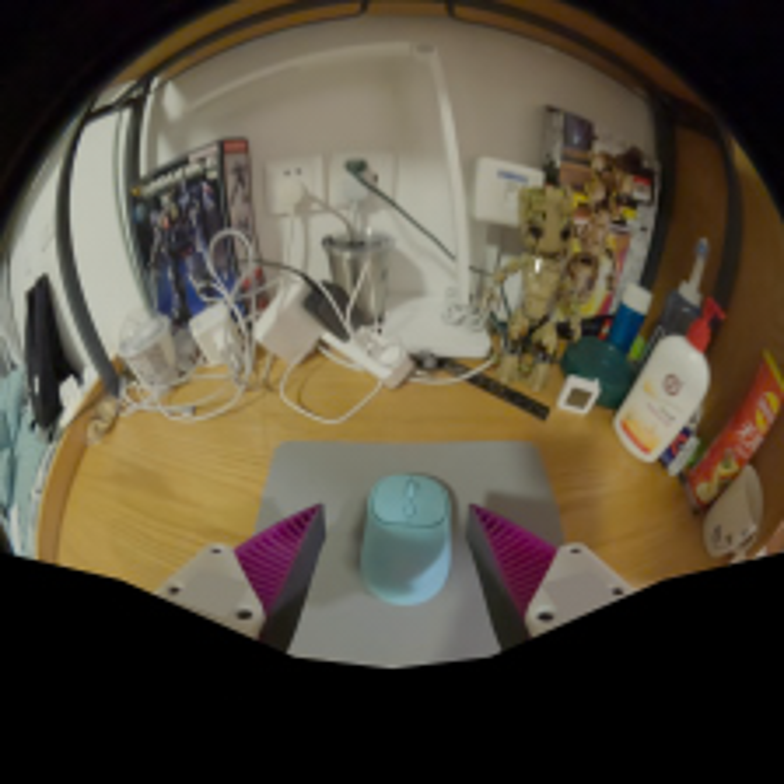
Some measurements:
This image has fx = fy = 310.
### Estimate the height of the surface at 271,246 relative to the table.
4.5 inches

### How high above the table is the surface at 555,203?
8.5 inches

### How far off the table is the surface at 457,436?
0.0 inches

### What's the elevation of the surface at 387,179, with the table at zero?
8.2 inches

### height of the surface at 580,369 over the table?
1.2 inches

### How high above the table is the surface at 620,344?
1.5 inches

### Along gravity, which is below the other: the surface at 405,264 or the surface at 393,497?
the surface at 393,497

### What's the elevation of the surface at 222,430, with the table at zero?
0.0 inches

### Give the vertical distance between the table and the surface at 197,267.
4.9 inches

